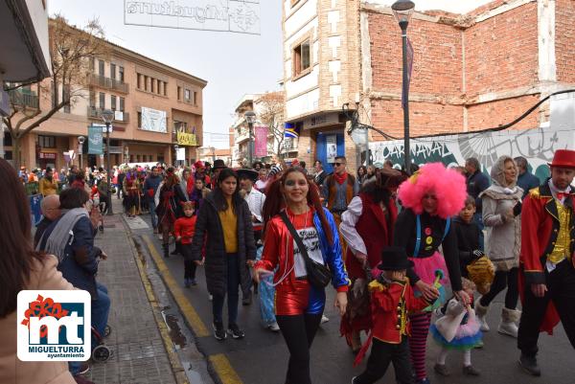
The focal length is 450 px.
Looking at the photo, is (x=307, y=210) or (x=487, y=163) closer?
(x=307, y=210)

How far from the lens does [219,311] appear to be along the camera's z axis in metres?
4.92

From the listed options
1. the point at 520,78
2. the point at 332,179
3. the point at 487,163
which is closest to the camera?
the point at 332,179

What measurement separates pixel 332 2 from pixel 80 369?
16.0m

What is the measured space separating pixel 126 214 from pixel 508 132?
14522 millimetres

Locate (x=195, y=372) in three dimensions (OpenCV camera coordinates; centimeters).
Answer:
(-86, 168, 421)

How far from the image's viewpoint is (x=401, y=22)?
8.36 metres

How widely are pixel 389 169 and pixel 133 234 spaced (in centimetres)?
1063

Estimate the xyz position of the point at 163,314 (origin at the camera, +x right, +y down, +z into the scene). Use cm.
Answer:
(-162, 160, 591)

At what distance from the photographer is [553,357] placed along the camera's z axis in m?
4.29

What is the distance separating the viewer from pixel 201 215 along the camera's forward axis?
4.93 metres

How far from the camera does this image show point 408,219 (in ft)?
11.4

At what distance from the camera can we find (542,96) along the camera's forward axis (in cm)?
1484

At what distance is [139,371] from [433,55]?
1692 centimetres

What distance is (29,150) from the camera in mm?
36062

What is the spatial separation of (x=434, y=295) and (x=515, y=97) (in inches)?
587

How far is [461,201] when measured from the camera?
3547mm

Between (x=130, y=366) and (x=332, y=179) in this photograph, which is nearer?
(x=130, y=366)

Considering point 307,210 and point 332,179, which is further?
point 332,179

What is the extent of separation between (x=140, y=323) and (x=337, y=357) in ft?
7.77

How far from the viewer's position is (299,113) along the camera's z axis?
64.6ft

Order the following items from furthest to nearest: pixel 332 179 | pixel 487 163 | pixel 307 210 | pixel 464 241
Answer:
pixel 487 163, pixel 332 179, pixel 464 241, pixel 307 210

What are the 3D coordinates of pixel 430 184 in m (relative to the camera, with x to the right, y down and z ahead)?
(1.10, -0.06, 3.48)
